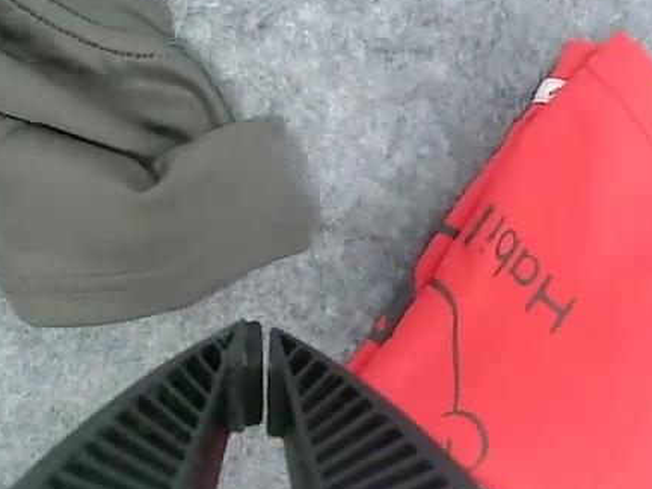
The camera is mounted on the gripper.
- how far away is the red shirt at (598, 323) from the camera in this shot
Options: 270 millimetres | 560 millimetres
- 270 millimetres
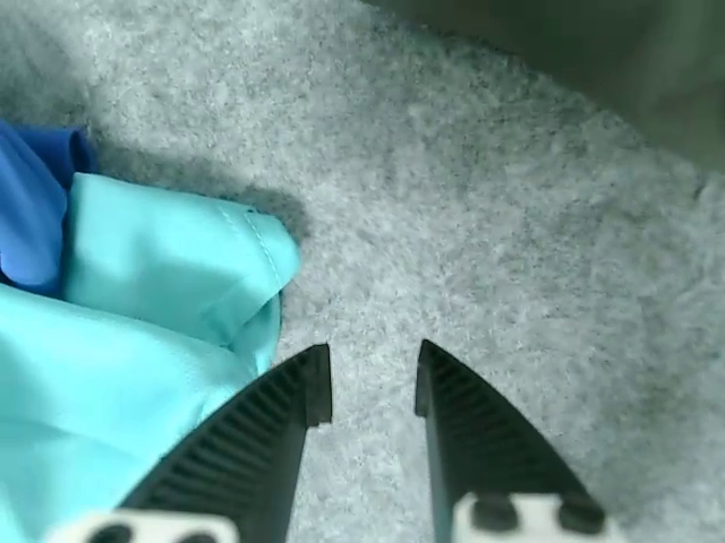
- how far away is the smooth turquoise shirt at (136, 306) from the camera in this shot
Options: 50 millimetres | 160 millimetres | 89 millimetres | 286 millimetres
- 160 millimetres
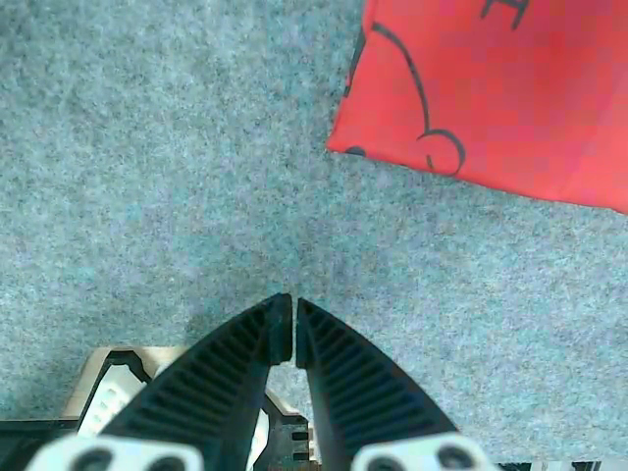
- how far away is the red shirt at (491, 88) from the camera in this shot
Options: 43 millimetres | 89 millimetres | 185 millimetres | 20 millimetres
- 185 millimetres
